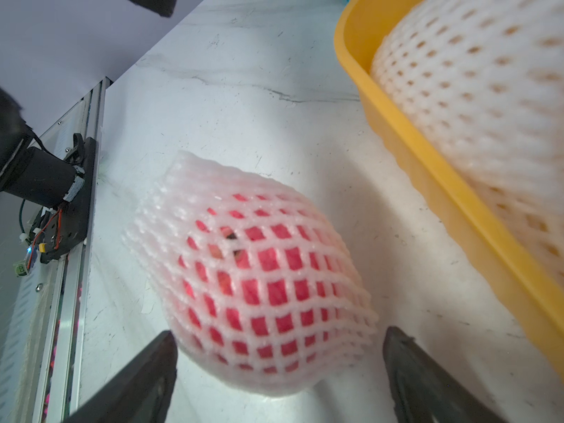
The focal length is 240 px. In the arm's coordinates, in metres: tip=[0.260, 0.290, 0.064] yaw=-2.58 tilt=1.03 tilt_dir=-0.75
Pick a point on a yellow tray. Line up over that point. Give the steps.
Yellow tray: pixel (528, 294)
Going straight down, the gripper lands at: (277, 341)
Error right in the picture ~ 0.077 m
Error up in the picture ~ 0.010 m
Picture right, in the arm's axes = (cos(yaw), sin(yaw)) = (cos(-2.58), sin(-2.58)) = (-0.846, -0.533)
Picture up, in the arm's axes = (-sin(yaw), cos(yaw)) = (0.533, -0.846)
Move = error right * picture right + error up * picture up = 0.077 * (-0.846, -0.533) + 0.010 * (0.533, -0.846) = (-0.060, -0.050) m
Goal = tip + move = (0.260, 0.290) + (-0.060, -0.050) = (0.200, 0.240) m
Length of the move = sqrt((-0.060)**2 + (-0.050)**2) = 0.078 m
Lined up before moving (within 0.02 m)? 0.078 >= 0.02, so no
